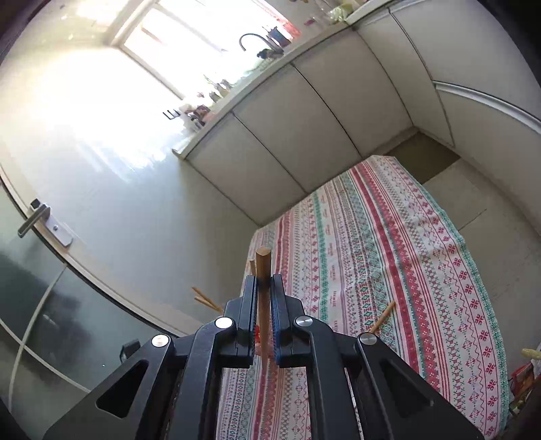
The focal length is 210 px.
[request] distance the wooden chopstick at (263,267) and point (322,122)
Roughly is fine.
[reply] I get 1055 mm.
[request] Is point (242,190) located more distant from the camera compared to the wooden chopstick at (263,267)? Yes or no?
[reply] yes
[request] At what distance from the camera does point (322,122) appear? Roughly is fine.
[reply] It's 948 mm away.
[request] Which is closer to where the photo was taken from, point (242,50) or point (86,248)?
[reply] Point (86,248) is nearer.
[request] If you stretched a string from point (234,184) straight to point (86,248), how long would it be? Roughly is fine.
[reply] About 908 mm, straight-line.
